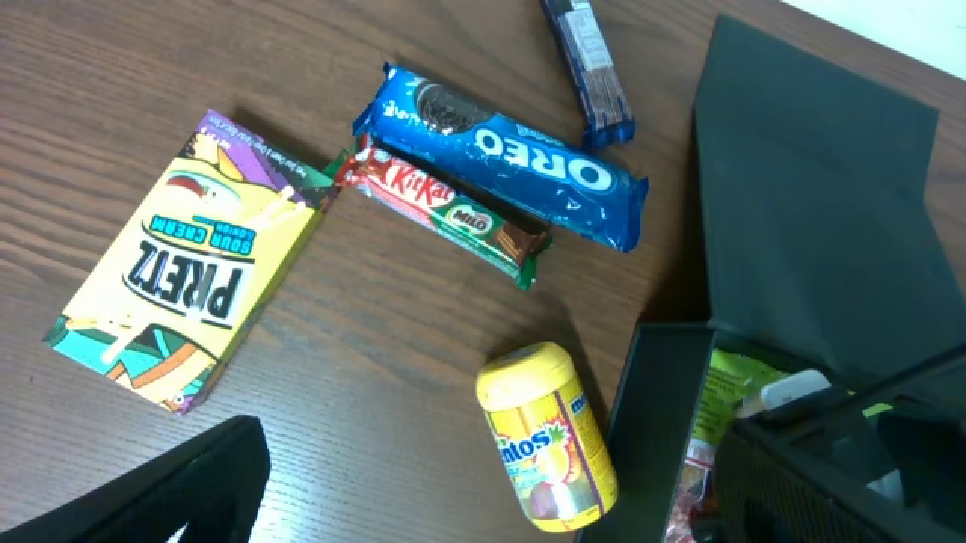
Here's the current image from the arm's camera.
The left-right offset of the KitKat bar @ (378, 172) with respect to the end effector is 0.063 meters left.
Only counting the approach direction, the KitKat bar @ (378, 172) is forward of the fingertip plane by 0.210 meters.
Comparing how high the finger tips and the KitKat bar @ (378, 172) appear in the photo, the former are lower.
